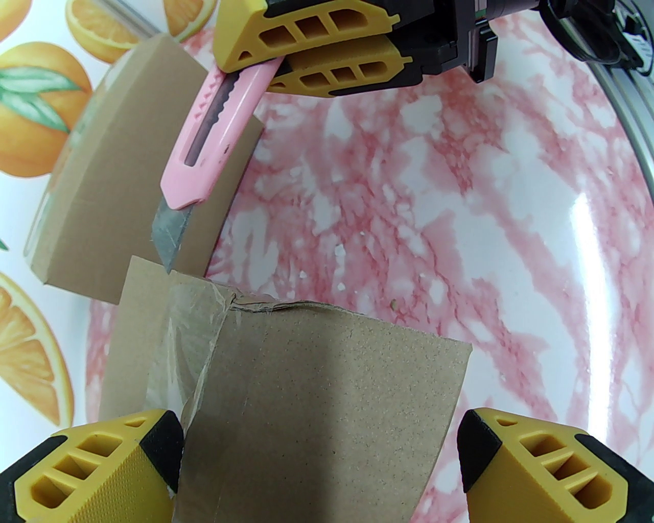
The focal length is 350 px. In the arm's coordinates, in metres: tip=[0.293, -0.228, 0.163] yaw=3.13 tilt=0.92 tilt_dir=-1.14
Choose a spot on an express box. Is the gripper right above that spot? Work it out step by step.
Express box: pixel (327, 403)
Going straight down, the gripper lands at: (300, 421)
Offset right in the picture: about 0.011 m
Offset up in the picture: about 0.006 m
Picture right, in the arm's axes = (cos(yaw), sin(yaw)) = (cos(3.13), sin(3.13)) = (-1.000, 0.012)
Picture up, in the arm's axes = (-sin(yaw), cos(yaw)) = (-0.012, -1.000)
Move = offset right * picture right + offset up * picture up = 0.011 * (-1.000, 0.012) + 0.006 * (-0.012, -1.000) = (-0.011, -0.006) m
Goal = tip + move = (0.293, -0.228) + (-0.011, -0.006) = (0.282, -0.234) m
Distance to move = sqrt((-0.011)^2 + (-0.006)^2) = 0.013 m
Lined up (within 0.02 m)? 0.013 < 0.02, so yes
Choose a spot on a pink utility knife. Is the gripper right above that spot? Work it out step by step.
Pink utility knife: pixel (214, 138)
Going straight down, the gripper lands at: (300, 421)
Offset right in the picture: about -0.020 m
Offset up in the picture: about 0.090 m
Picture right, in the arm's axes = (cos(yaw), sin(yaw)) = (cos(3.13), sin(3.13)) = (-1.000, 0.012)
Picture up, in the arm's axes = (-sin(yaw), cos(yaw)) = (-0.012, -1.000)
Move = offset right * picture right + offset up * picture up = -0.020 * (-1.000, 0.012) + 0.090 * (-0.012, -1.000) = (0.019, -0.090) m
Goal = tip + move = (0.293, -0.228) + (0.019, -0.090) = (0.312, -0.318) m
Distance to move = sqrt(0.019^2 + (-0.090)^2) = 0.092 m
Lined up (within 0.02 m)? 0.092 >= 0.02, so no
